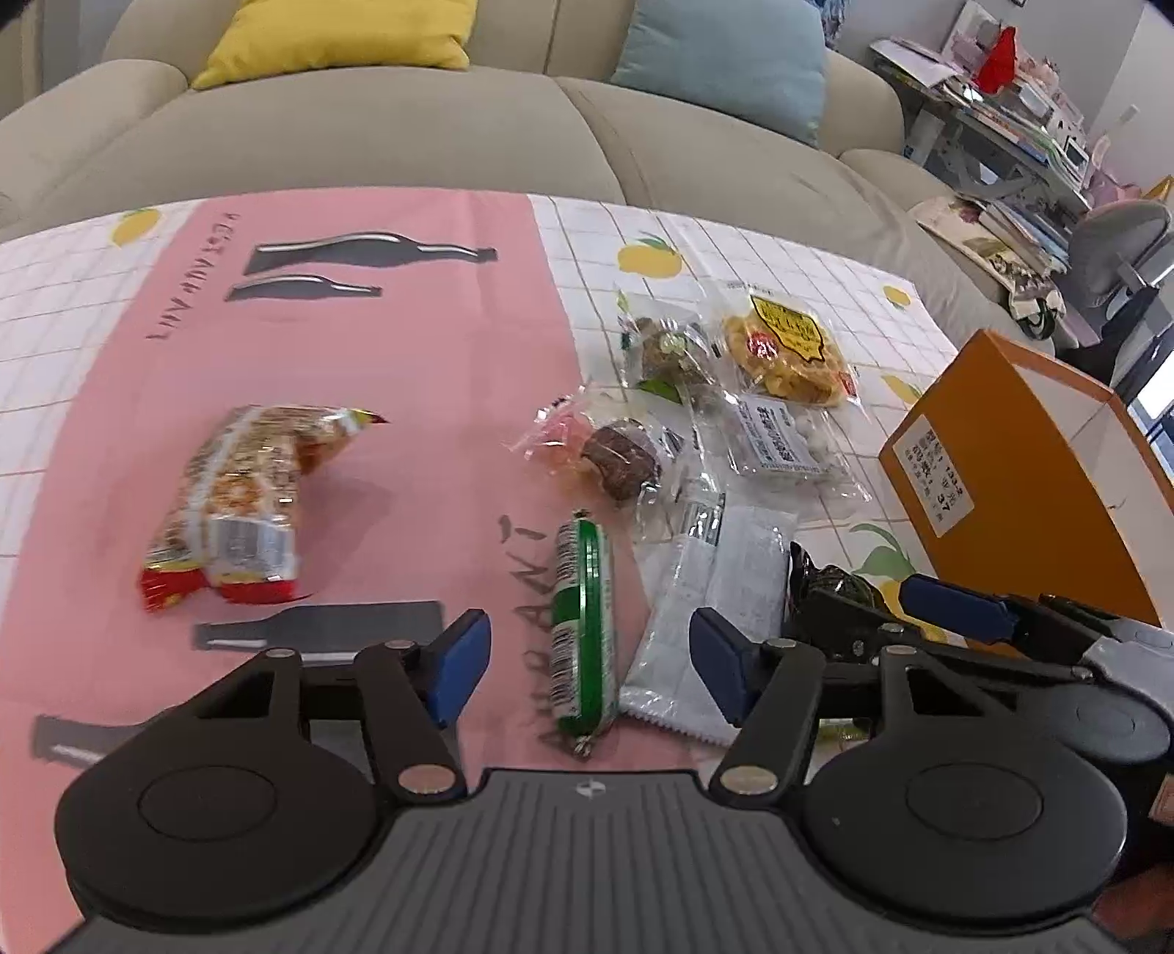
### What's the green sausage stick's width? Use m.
0.022

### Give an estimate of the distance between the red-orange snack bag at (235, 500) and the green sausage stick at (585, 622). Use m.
0.126

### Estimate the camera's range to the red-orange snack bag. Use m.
0.152

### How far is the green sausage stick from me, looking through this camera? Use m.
0.185

